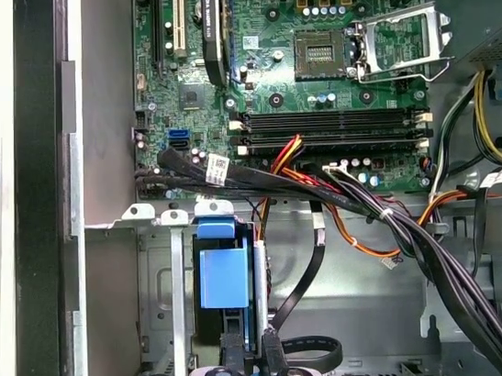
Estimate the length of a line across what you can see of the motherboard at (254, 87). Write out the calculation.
True size ≈ 24.3 cm
Opposite edges: (134, 87), (426, 87)
Apparent size = 426 - 134 = 292 px
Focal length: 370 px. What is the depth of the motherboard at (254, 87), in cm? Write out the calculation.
Distance from the camera = focal length × true size / apparent size = 370 × 24.3 / 292 = 30.8 cm
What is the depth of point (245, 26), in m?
0.308
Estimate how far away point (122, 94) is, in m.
0.284
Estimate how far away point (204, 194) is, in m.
0.249
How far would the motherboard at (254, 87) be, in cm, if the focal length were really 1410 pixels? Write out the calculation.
Distance from the camera = focal length × true size / apparent size = 1410 × 24.3 / 292 = 117.3 cm
